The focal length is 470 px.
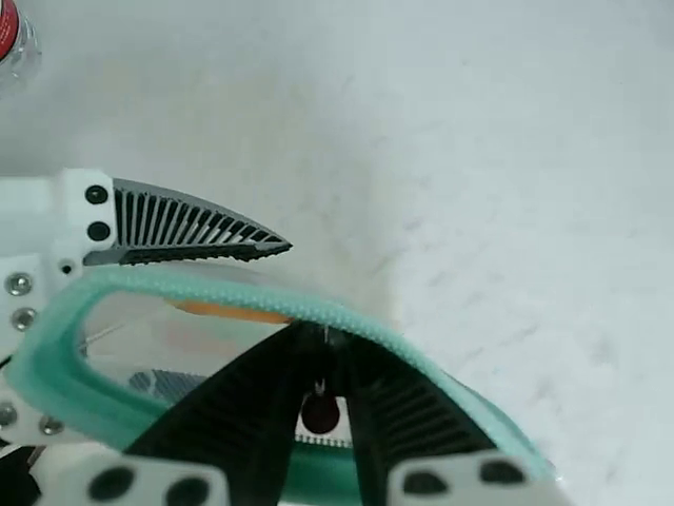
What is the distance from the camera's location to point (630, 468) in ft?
1.017

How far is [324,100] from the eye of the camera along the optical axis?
0.278 m

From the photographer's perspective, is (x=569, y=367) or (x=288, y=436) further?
(x=569, y=367)

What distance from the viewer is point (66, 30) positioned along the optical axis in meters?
0.259

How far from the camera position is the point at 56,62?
25.9 centimetres

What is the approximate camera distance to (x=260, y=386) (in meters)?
0.100

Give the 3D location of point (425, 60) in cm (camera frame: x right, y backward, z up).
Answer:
(4.7, -28.2, 11.4)

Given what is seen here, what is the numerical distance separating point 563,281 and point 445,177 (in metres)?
0.100

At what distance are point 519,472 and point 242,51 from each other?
260mm

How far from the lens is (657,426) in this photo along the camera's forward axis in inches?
12.19

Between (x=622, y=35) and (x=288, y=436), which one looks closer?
(x=288, y=436)

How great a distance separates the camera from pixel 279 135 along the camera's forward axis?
10.86 inches

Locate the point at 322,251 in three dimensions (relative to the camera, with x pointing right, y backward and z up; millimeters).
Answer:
(-14, -281, 1)

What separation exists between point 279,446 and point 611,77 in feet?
0.995

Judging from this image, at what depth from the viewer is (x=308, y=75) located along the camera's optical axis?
276mm

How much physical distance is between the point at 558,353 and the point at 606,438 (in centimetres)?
6.6

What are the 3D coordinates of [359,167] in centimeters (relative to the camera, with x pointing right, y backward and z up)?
(0.7, -28.2, 5.1)

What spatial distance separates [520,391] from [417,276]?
0.099 meters

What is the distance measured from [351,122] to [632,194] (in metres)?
0.182

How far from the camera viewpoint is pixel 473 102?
0.940ft

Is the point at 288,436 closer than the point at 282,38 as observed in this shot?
Yes
